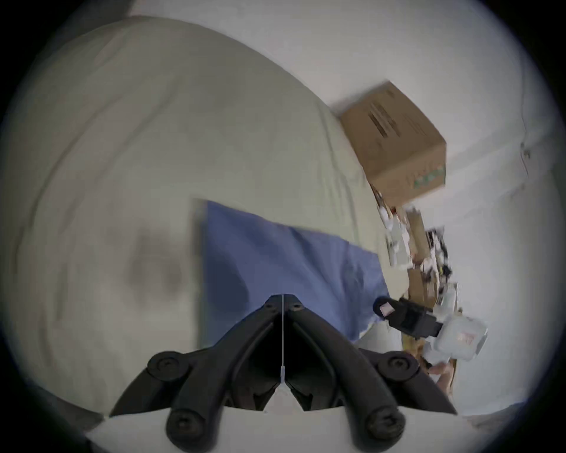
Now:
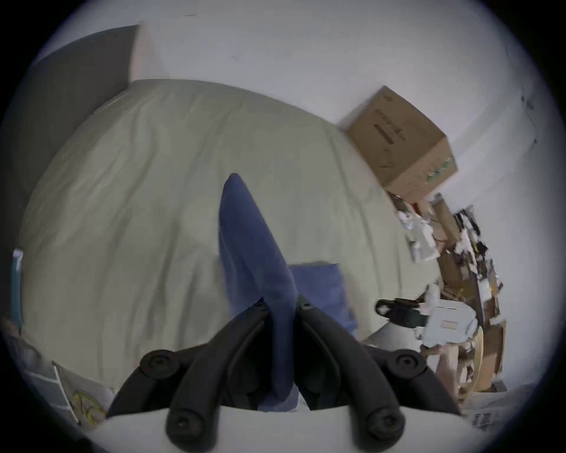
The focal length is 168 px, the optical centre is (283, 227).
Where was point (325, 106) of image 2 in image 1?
[323, 85]
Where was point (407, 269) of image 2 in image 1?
[386, 270]
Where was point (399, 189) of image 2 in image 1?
[383, 186]
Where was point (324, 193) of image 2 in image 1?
[309, 153]
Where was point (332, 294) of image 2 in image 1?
[310, 287]
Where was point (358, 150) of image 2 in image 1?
[346, 137]
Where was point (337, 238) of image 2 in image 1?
[320, 208]
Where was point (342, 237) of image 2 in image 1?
[326, 209]
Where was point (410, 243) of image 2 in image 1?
[389, 245]
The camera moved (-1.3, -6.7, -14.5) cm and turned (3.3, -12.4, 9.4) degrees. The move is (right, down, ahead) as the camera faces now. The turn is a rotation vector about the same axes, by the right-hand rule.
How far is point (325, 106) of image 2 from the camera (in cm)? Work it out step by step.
Match in image 1: (323, 85)
Lens distortion: too large to triangulate
Depth ≈ 90.2 cm
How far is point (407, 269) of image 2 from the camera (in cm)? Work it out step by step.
Match in image 1: (386, 270)
Lens distortion: too large to triangulate
Depth ≈ 59.5 cm
